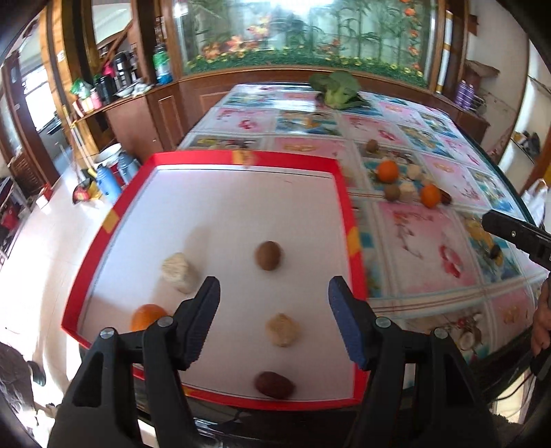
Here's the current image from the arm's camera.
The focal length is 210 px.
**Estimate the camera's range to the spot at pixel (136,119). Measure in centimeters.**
approximately 107.6 cm

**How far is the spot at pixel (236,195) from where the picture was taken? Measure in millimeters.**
approximately 238 mm

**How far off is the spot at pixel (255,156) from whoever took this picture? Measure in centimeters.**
approximately 25.2 cm

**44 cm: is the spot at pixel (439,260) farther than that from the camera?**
no

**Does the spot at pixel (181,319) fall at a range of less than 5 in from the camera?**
yes

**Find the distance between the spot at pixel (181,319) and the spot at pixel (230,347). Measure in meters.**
approximately 0.080 m

